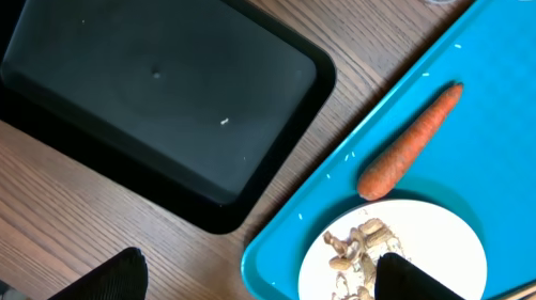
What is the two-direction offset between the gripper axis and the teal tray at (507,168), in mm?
right by 236, down by 94
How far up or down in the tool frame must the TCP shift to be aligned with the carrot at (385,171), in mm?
down by 85
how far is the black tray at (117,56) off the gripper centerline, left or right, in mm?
left by 128
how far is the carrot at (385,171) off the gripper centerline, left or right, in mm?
right by 110
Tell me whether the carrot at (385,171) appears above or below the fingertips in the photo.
Above
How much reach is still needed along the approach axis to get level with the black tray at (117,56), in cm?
24
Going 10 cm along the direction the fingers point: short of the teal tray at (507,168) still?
Yep
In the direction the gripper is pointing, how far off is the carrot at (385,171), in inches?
8
